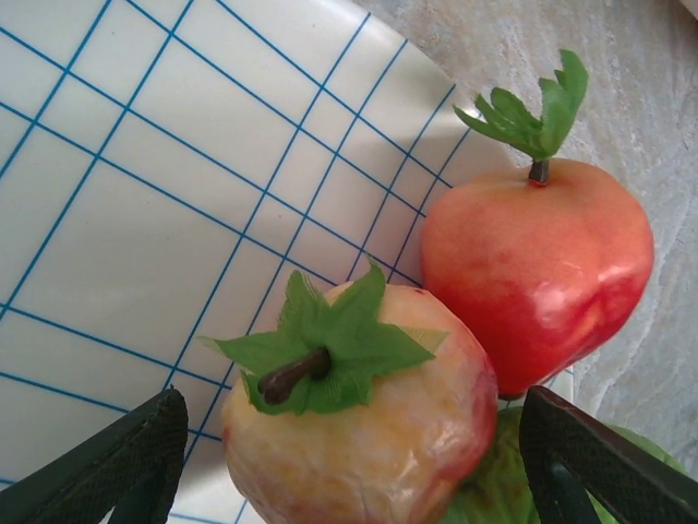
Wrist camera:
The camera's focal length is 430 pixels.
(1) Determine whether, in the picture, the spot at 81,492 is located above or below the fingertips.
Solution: In the picture, the spot at 81,492 is below the fingertips.
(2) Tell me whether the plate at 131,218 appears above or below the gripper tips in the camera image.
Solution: The plate at 131,218 appears above the gripper tips in the camera image.
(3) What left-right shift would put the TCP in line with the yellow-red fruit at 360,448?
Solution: The off-center distance of the yellow-red fruit at 360,448 from the gripper centerline is 0.1 cm right.
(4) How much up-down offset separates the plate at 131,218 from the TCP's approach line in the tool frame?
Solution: In the tool frame, the plate at 131,218's up/down displacement from the approach line is 3.8 cm up.
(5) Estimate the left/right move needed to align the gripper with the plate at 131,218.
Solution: Lining my fingers up with the plate at 131,218 takes a sideways move of 5.0 cm left.
